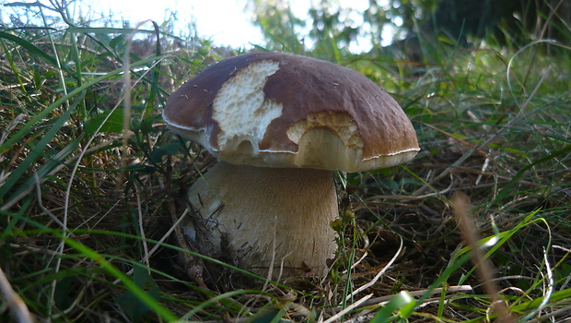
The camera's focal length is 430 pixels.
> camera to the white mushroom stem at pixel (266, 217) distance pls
I'd say 24.3 centimeters.
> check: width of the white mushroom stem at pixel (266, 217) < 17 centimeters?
Yes.
